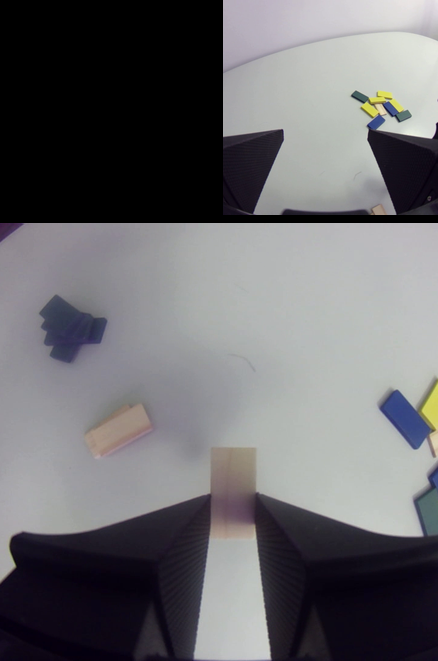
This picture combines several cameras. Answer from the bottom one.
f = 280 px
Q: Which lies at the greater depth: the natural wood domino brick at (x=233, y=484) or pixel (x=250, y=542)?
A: pixel (x=250, y=542)
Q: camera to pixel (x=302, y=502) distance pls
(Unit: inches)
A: ~6.6 inches
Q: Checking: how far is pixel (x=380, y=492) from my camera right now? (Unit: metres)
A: ~0.164 metres
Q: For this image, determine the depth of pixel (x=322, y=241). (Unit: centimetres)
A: ~19.8 centimetres
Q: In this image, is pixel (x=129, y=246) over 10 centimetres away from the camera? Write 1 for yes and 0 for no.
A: 1
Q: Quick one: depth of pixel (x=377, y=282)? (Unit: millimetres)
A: ~188 millimetres
